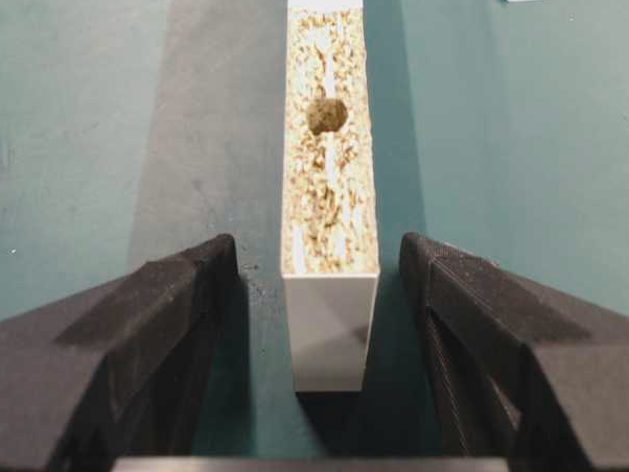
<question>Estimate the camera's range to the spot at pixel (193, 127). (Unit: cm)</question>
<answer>roughly 21.1 cm</answer>
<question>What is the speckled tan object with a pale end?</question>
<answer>It is a narrow strip that looks like chipboard or wood, with a round hole in it.</answer>
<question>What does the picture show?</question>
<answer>A narrow, speckled tan strip with a hole in it lies between two dark gripper fingers above a greenish surface.</answer>
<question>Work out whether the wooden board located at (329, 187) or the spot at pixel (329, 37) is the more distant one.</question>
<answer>the spot at pixel (329, 37)</answer>
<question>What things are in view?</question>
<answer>Speckled strip, two gripper fingers, greenish surface</answer>
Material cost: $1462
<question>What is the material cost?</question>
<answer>The material cost is $1462.</answer>
